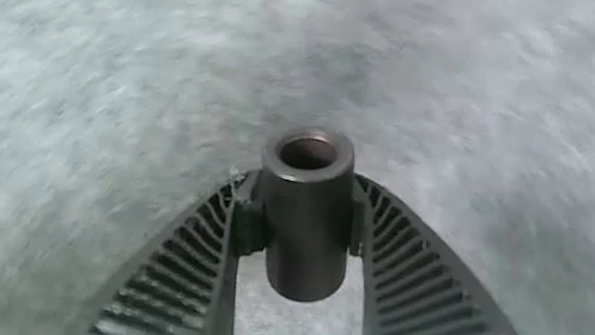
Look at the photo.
Q1. What's the physical length of the black sleeve?
A1. 41 mm

Q2. gripper aperture needed for the black sleeve?
A2. 20 mm

Q3. What is the depth value of the black sleeve?
A3. 114 mm

